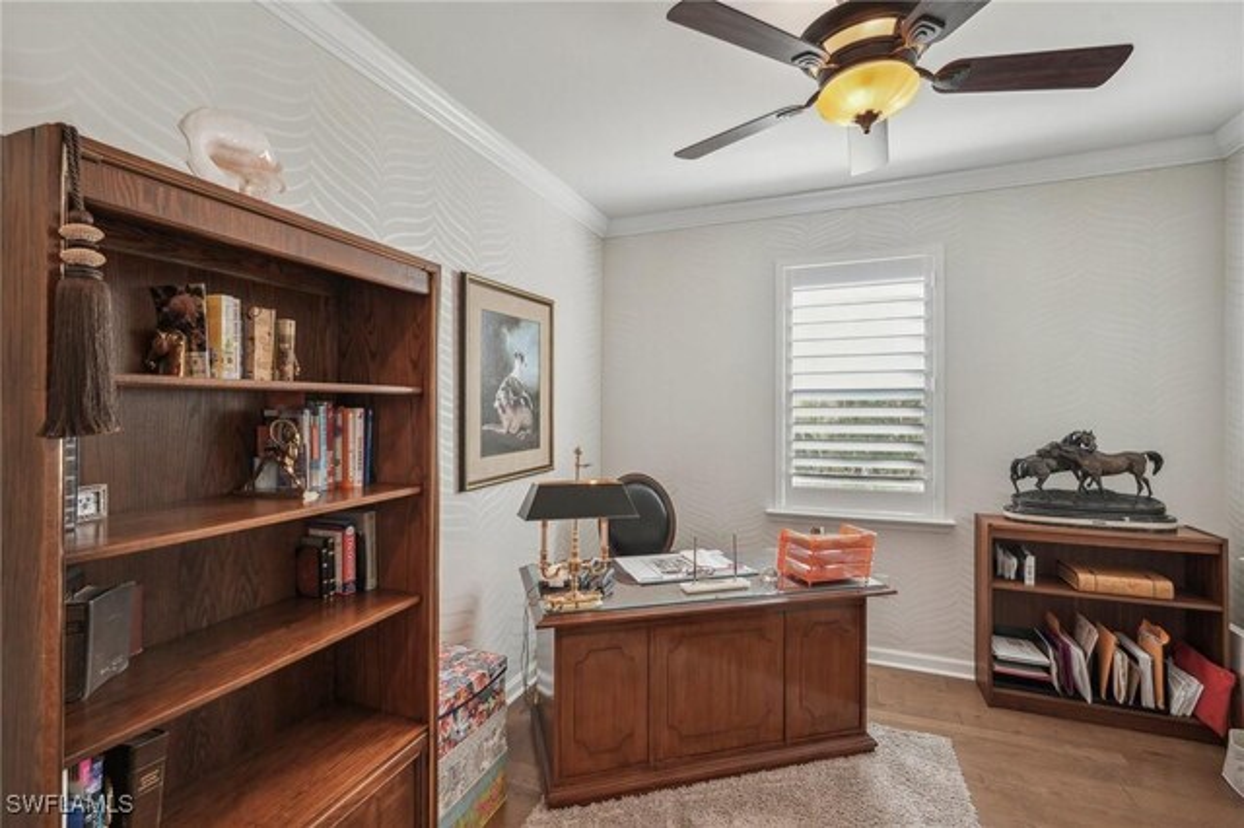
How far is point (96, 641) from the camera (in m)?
1.14
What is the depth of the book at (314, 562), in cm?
173.1
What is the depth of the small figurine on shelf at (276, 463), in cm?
158.7
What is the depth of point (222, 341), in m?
1.35
